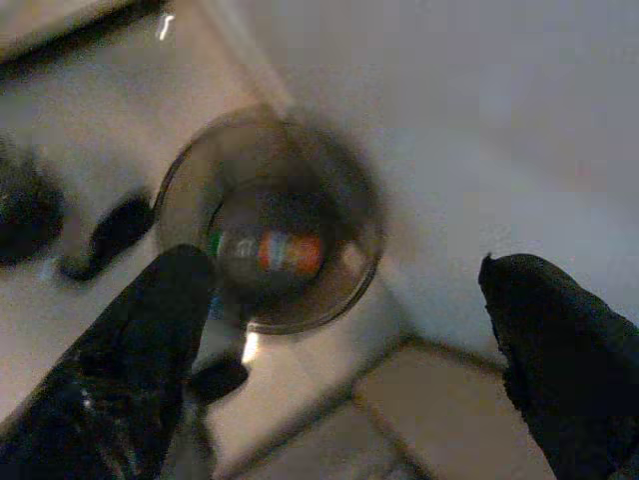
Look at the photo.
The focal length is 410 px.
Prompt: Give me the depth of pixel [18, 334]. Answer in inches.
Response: Looks like 23.6 in.

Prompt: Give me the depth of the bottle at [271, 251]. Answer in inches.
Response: Looks like 24.4 in.

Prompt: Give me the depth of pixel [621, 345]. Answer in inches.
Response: Looks like 2.5 in.

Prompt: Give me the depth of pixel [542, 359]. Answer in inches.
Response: Looks like 3.0 in.

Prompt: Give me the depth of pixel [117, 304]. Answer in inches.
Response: Looks like 2.8 in.

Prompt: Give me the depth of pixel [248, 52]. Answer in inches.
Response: Looks like 24.9 in.

